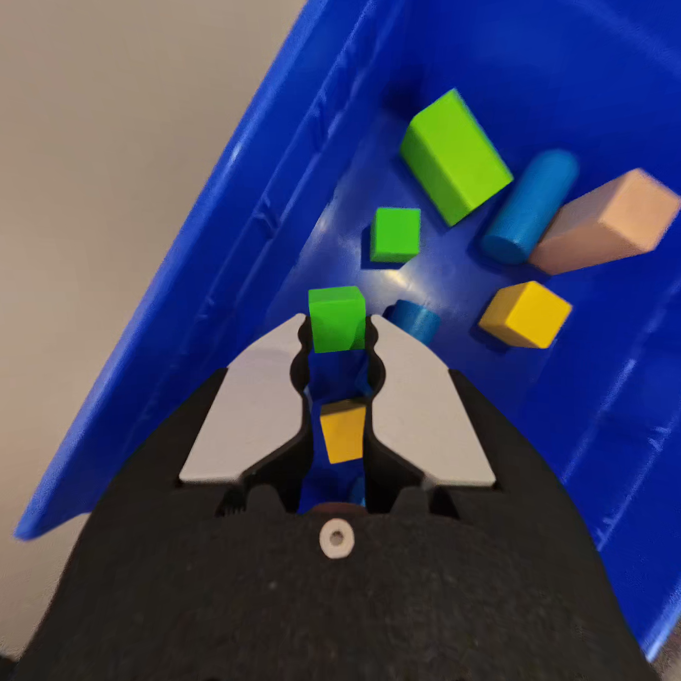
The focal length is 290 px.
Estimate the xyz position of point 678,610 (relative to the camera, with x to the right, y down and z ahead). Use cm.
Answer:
(12.1, 9.7, 10.2)

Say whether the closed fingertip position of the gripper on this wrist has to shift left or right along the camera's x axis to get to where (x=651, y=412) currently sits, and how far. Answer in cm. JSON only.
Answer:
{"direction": "right", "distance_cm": 14.5}

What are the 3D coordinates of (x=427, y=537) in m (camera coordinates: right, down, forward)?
(0.015, 0.034, 0.049)

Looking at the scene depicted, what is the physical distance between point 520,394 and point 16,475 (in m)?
0.34

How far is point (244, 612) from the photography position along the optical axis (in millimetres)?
41

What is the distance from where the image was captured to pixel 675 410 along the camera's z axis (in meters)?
0.13

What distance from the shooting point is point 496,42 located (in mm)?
141

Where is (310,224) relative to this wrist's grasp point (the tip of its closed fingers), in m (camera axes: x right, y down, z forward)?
(-0.018, -0.063, 0.035)

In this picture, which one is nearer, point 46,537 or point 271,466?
point 271,466

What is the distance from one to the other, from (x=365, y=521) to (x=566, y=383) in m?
0.18

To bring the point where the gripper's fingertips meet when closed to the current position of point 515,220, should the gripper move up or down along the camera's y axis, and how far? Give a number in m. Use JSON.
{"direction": "up", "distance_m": 0.060}

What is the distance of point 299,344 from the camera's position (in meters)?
0.10

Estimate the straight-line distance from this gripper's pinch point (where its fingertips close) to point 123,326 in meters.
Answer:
0.15

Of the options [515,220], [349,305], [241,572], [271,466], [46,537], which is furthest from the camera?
[46,537]

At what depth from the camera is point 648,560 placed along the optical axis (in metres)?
0.11

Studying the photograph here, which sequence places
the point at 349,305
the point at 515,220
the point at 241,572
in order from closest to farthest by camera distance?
1. the point at 241,572
2. the point at 349,305
3. the point at 515,220

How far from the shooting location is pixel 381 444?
70mm

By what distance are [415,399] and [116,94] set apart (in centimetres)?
25.8

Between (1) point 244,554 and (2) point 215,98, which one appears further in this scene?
(2) point 215,98

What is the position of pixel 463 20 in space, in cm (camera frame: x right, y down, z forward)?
(6.0, -15.7, 14.0)

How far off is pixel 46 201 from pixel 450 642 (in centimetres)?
27.8

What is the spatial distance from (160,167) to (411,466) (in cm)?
22.6

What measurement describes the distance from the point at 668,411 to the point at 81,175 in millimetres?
344

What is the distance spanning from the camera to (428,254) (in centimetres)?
19.3

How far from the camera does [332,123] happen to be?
13.7cm

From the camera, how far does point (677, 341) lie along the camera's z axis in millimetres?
137
